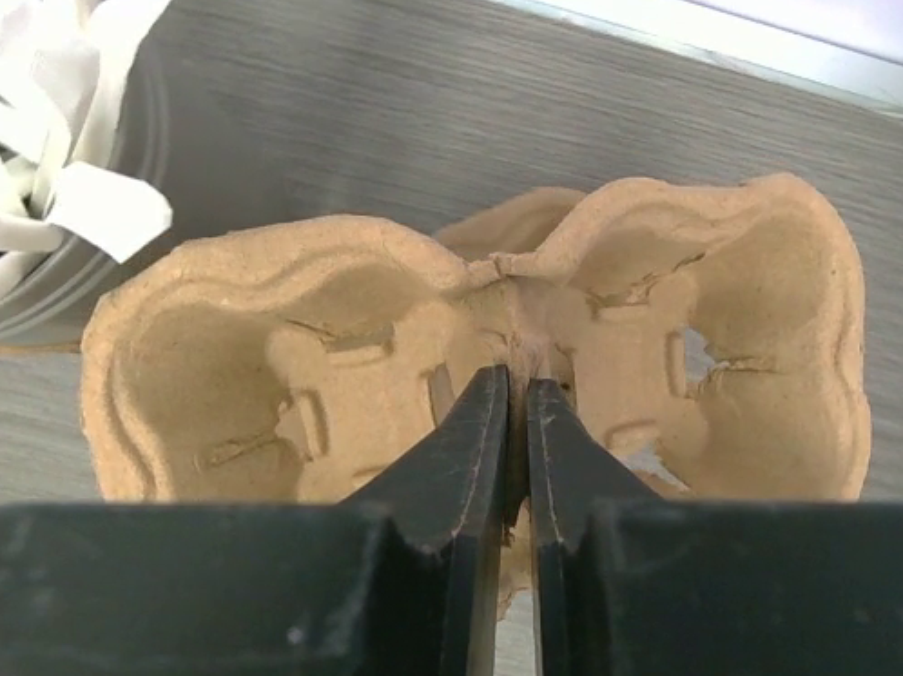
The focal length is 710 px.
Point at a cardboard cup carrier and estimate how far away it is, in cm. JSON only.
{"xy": [472, 328], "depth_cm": 15.8}
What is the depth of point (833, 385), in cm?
17.4
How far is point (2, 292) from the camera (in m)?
0.155
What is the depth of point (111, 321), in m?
0.157
